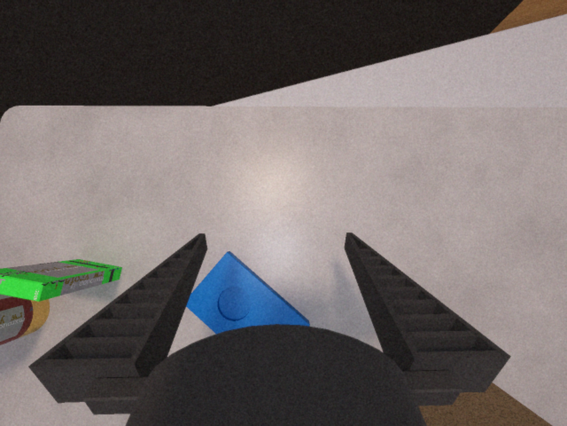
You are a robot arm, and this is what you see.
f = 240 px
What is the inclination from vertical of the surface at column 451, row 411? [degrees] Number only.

0

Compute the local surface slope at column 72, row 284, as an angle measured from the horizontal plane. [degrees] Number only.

90

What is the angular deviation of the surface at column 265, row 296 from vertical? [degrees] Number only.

90

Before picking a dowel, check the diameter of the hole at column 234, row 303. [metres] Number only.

0.03

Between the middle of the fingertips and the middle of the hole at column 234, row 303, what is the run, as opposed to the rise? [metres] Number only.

0.07

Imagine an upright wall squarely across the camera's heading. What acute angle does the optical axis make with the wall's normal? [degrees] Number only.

85

